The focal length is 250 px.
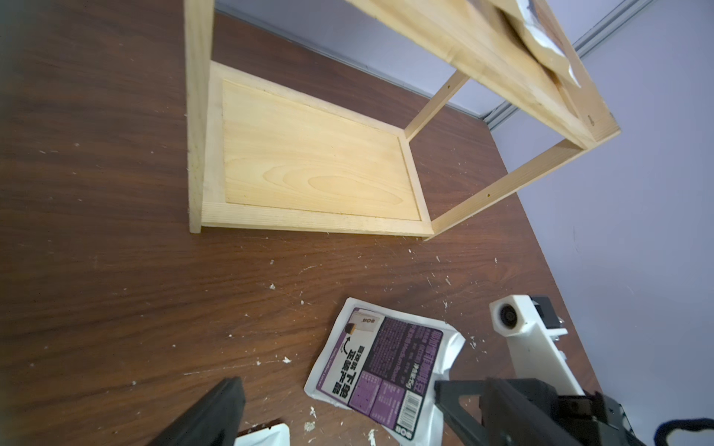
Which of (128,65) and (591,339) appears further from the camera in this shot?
(591,339)

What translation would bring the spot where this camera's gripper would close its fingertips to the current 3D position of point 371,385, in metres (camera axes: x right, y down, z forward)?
(0.011, 0.062, 0.110)

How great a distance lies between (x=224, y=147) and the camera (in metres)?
0.25

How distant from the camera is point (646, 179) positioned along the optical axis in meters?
0.50

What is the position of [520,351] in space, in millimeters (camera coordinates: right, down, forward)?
(148, 96, 226)

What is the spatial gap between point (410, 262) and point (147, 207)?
298mm

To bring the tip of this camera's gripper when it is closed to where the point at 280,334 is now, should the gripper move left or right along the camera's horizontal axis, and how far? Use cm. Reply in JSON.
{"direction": "left", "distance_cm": 7.2}

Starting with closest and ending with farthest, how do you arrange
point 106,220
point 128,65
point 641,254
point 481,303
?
1. point 106,220
2. point 128,65
3. point 481,303
4. point 641,254

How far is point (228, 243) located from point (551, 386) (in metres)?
0.29

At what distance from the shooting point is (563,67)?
20.3 cm

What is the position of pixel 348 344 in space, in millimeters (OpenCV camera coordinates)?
(-8, 96, 241)

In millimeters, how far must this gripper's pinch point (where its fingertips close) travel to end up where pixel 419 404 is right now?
114

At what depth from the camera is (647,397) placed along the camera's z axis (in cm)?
49.5

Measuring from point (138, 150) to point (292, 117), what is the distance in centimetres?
15.6

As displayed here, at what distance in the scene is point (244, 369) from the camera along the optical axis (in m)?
0.21

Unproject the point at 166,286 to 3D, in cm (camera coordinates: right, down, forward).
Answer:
(-15.6, 3.7, 20.4)

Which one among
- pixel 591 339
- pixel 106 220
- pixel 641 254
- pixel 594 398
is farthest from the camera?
pixel 591 339

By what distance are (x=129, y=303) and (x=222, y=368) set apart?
0.08 meters

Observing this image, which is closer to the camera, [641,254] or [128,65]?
[128,65]

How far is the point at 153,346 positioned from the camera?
0.616ft

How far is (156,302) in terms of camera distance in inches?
7.78

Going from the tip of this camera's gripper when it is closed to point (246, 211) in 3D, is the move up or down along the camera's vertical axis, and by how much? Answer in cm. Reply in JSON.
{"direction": "up", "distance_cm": 7.4}

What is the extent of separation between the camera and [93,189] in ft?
0.66

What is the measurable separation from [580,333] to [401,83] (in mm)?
658

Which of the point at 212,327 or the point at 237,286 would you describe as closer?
the point at 212,327

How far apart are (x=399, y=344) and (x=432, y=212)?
257 mm

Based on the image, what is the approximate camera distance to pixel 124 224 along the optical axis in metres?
0.20
